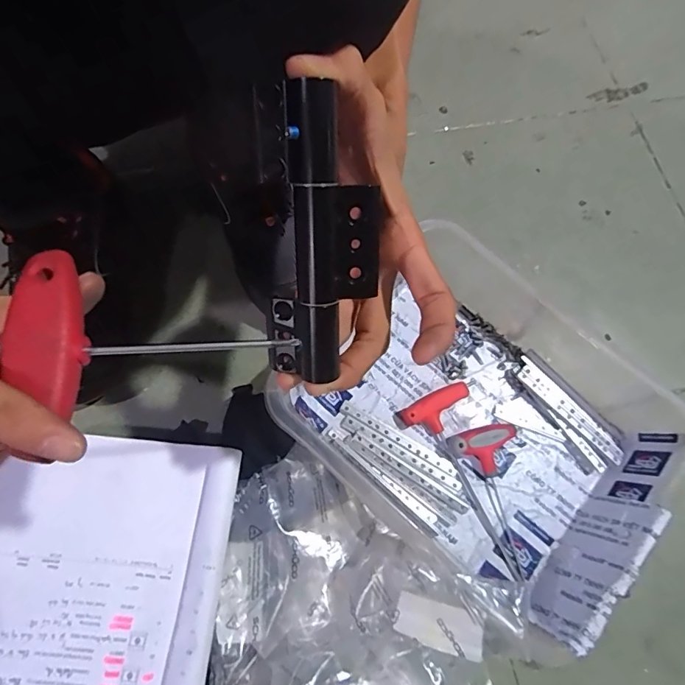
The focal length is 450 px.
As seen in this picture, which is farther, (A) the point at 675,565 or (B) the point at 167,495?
(A) the point at 675,565

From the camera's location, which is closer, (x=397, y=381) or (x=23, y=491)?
(x=23, y=491)

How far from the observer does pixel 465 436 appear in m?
0.454

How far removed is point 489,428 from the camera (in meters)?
0.465

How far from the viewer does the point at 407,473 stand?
453 mm

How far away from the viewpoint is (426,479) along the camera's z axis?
45.2 cm

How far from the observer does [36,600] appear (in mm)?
331

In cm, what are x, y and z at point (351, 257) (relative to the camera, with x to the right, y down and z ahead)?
(0.4, -4.1, 22.0)

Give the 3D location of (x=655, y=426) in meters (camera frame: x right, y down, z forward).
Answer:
(0.311, 0.083, 0.451)

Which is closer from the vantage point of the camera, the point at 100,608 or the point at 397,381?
the point at 100,608

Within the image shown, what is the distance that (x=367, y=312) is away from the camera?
0.828 feet

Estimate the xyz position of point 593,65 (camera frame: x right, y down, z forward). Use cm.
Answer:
(36.5, -40.3, 66.1)

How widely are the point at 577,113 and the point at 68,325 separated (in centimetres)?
69.3

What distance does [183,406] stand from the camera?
0.462 meters

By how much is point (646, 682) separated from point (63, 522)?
20.58 inches

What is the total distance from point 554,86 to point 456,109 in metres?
0.152

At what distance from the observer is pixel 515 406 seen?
1.608ft

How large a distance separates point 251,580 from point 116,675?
0.106 m

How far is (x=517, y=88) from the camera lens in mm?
640

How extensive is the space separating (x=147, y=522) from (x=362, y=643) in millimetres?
193

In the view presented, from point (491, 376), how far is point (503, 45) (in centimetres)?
49.8
